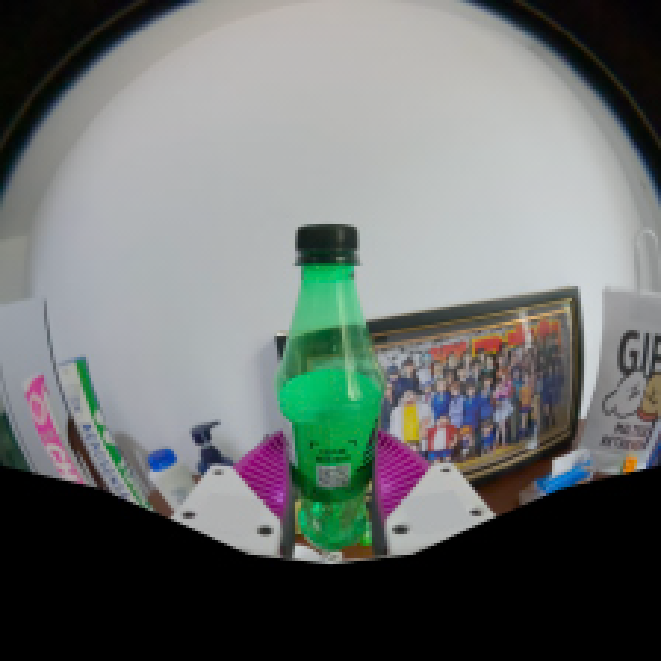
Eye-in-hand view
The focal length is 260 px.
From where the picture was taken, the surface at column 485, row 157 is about 386 millimetres away.
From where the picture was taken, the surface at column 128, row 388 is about 534 millimetres away.
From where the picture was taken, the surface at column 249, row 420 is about 506 millimetres away.
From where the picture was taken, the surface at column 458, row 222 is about 419 millimetres away.
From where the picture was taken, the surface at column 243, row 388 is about 497 millimetres away.
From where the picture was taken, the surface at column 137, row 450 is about 583 millimetres away.
